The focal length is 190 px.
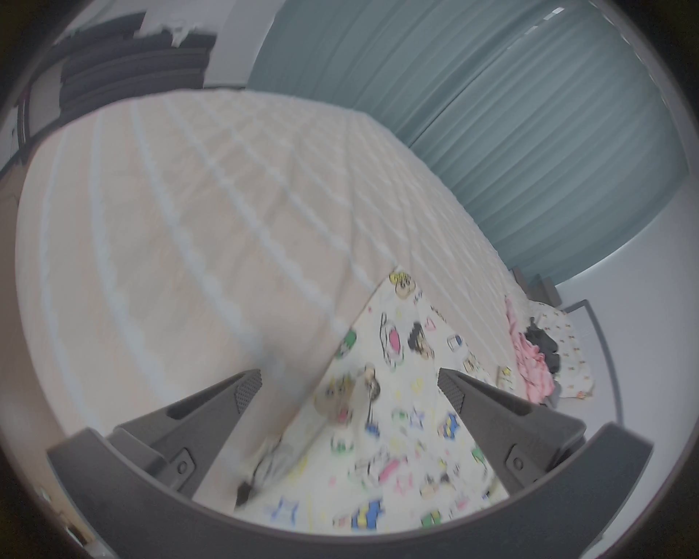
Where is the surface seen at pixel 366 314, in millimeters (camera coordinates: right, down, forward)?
(20, 40, 214)

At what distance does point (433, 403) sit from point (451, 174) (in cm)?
139.3

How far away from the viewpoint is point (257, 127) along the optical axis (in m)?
0.284

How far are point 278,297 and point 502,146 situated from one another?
4.937ft

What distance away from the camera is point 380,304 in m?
0.234

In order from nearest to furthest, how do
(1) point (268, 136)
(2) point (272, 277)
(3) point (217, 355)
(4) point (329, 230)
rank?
(3) point (217, 355) → (2) point (272, 277) → (4) point (329, 230) → (1) point (268, 136)

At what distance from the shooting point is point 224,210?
0.176 meters

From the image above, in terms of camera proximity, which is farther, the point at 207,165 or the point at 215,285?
the point at 207,165

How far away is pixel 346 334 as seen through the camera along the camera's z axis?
0.191 m

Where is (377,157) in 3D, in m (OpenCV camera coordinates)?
(0.091, -0.384, 0.526)

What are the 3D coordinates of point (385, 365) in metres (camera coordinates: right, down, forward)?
(0.041, 0.096, 0.198)

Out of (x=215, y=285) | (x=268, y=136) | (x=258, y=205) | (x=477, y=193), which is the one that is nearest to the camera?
(x=215, y=285)

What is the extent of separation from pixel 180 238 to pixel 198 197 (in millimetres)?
59

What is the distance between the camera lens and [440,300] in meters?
0.330

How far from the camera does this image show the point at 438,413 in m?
0.203

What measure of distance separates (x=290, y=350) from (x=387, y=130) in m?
1.256

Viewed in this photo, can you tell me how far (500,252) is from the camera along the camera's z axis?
4.105ft

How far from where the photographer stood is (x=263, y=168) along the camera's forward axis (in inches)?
9.34

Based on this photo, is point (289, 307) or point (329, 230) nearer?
point (289, 307)

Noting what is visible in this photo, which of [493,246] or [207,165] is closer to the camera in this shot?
[207,165]

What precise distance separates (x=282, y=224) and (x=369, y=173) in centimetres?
32.0

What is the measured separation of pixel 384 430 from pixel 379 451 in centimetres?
3.1

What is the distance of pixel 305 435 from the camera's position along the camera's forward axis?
0.110 metres
